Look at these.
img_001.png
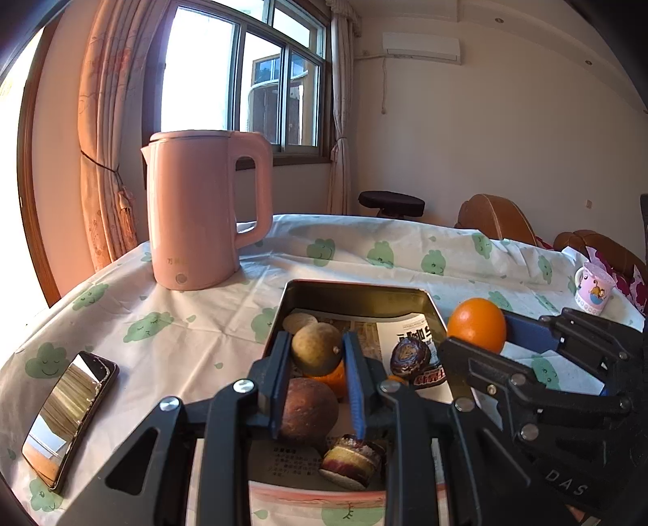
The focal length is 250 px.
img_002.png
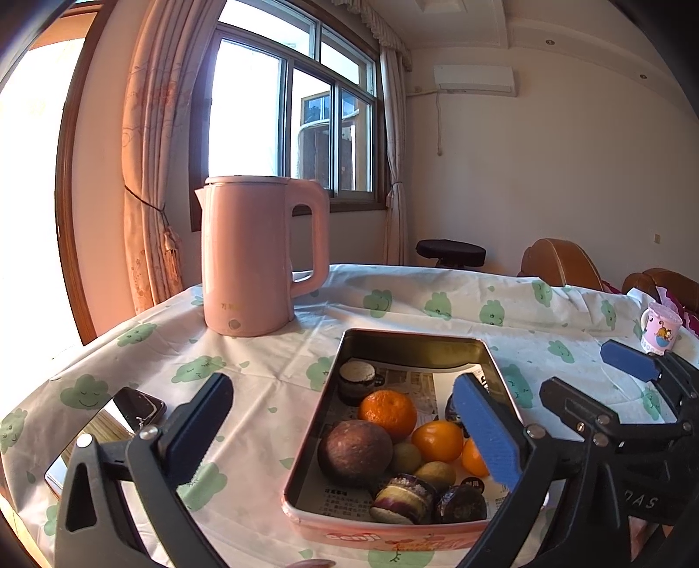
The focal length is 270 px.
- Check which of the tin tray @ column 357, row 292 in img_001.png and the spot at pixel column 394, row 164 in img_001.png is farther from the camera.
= spot at pixel column 394, row 164 in img_001.png
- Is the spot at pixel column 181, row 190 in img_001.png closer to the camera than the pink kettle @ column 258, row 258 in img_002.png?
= yep
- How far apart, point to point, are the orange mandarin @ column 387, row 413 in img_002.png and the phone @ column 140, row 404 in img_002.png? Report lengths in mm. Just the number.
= 230
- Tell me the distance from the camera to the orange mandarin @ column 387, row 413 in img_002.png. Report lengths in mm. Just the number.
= 178
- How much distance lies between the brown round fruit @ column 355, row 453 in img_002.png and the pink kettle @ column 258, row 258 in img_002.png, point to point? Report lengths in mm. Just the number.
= 265
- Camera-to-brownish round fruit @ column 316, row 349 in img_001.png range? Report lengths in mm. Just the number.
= 102
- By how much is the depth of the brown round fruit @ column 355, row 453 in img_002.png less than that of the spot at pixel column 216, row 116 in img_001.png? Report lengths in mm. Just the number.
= 946
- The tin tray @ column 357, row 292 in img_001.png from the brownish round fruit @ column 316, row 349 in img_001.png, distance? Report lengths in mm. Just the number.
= 162
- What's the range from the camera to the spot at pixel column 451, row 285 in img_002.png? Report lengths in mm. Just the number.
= 413
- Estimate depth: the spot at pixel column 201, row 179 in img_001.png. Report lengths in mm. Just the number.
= 265
